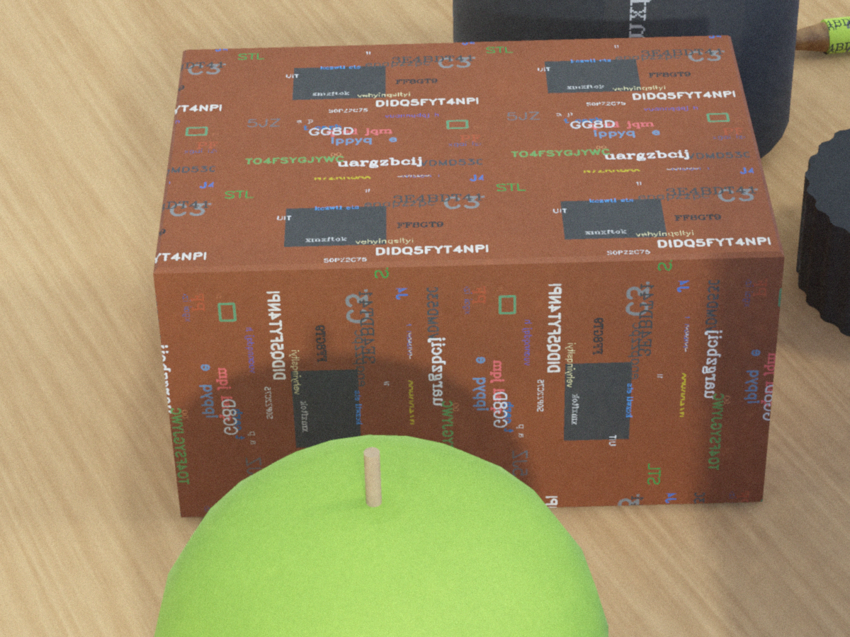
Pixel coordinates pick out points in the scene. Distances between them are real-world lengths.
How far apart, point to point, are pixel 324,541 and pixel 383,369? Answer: ~8.9 cm
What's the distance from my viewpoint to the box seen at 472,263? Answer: ~42.5 cm
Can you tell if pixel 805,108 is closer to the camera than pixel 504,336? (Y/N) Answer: N
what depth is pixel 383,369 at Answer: ~43.9 cm
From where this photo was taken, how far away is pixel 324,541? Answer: ~35.4 cm
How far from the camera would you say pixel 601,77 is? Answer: ~47.6 cm
